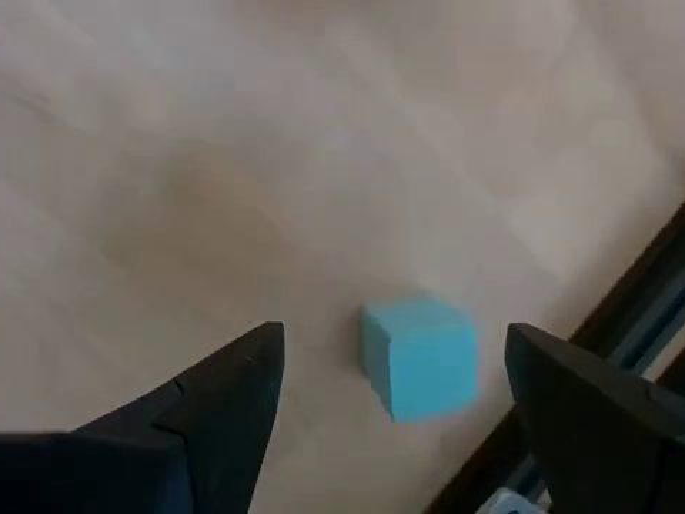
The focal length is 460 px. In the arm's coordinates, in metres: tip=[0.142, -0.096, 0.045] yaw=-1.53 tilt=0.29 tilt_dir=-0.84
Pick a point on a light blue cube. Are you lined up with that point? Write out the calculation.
Light blue cube: at (420, 350)
Spot straight below the gripper: (345, 284)
Error right in the image ≈ 0.016 m
Error up in the image ≈ -0.014 m
Image right, in the arm's axes = (cos(yaw), sin(yaw)) = (cos(-1.53), sin(-1.53)) = (0.041, -0.999)
Image up, in the arm's axes = (-sin(yaw), cos(yaw)) = (0.999, 0.041)
Move = error right * image right + error up * image up = 0.016 * (0.041, -0.999) + (-0.014) * (0.999, 0.041) = (-0.013, -0.017) m
Goal = tip + move = (0.142, -0.096) + (-0.013, -0.017) = (0.129, -0.113) m
Distance to move = sqrt((-0.013)^2 + (-0.017)^2) = 0.021 m
Lined up (within 0.02 m)? 0.021 >= 0.02, so no
